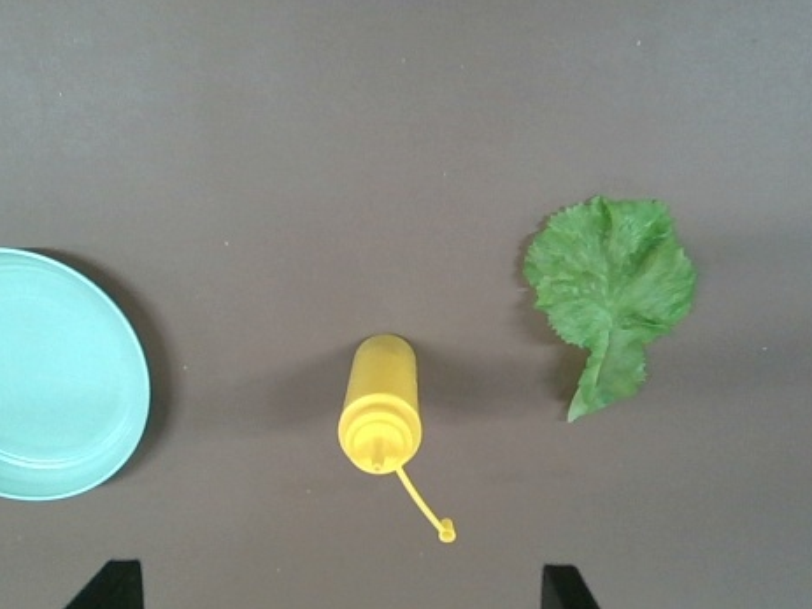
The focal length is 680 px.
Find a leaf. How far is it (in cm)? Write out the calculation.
Location: (609, 269)
Endpoints: (588, 203), (643, 381)
Size in the image = sqrt((643 - 588)**2 + (381 - 203)**2) = 186 px
Physical size ~ 14.0 cm
Distance from the camera = focal length * physical size / size in the image = 680 * 14.0 / 186 = 51.2 cm
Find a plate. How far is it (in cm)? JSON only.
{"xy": [16, 381], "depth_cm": 51.9}
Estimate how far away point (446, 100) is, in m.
0.46
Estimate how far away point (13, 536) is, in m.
0.56
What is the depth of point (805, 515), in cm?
54.8
